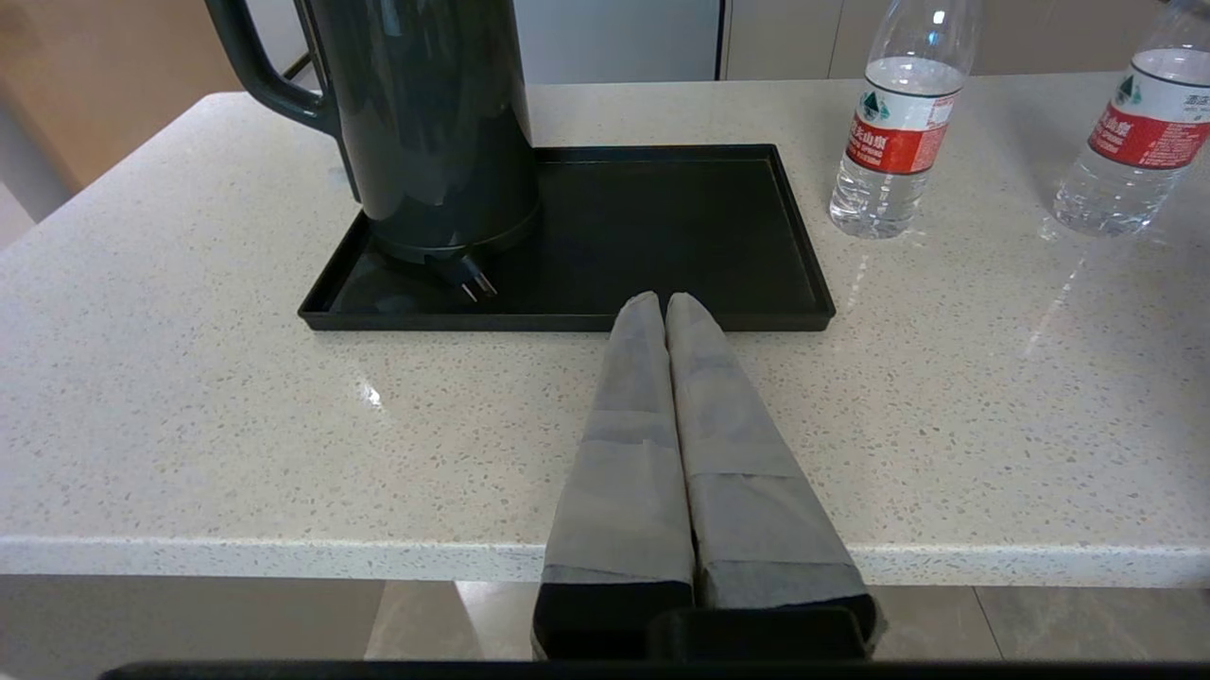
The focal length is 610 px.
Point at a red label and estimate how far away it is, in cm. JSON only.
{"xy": [1145, 143], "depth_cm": 41.1}
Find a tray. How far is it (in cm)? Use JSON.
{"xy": [669, 218], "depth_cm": 49.7}
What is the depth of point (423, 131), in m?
0.394
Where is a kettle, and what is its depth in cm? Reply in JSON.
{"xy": [418, 105], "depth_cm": 38.2}
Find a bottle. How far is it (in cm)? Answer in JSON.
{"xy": [922, 53], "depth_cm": 38.0}
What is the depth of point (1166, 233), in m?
0.463
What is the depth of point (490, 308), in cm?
42.1
